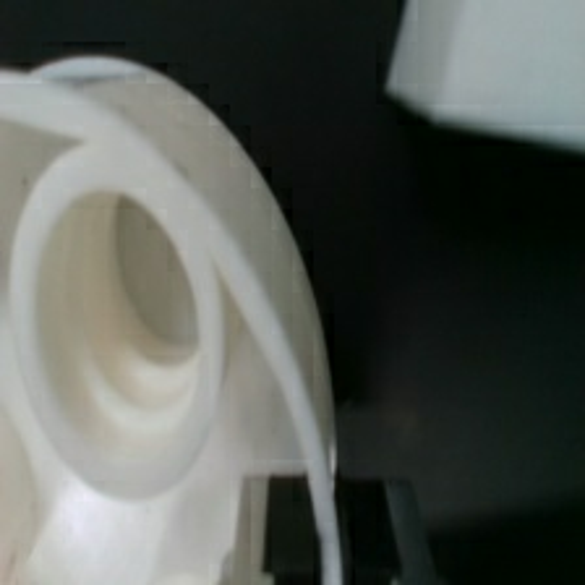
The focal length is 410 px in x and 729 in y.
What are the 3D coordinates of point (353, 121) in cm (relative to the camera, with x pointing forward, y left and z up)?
(8.7, -1.2, 2.0)

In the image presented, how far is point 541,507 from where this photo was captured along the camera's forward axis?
101 millimetres

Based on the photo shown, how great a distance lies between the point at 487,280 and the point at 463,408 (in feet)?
0.059

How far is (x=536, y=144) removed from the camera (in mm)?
87

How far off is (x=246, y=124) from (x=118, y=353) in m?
0.037

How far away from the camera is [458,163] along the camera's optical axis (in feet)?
0.288

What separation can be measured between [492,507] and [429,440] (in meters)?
0.019

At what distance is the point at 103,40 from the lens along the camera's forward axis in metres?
0.086

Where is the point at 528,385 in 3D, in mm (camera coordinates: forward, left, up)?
(96, -54, -13)

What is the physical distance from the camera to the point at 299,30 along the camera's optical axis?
0.084 m

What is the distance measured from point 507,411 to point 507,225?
0.99 inches

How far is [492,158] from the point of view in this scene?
8.7 centimetres

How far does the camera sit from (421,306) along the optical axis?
9.4 centimetres

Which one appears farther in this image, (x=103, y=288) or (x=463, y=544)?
(x=463, y=544)

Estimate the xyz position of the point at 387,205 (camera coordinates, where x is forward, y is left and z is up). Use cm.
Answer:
(9.0, -2.0, 1.0)

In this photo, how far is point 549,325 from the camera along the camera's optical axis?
9.3 centimetres

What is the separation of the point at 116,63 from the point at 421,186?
0.216ft

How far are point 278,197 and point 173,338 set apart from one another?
28 millimetres

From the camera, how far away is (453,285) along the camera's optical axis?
92 millimetres
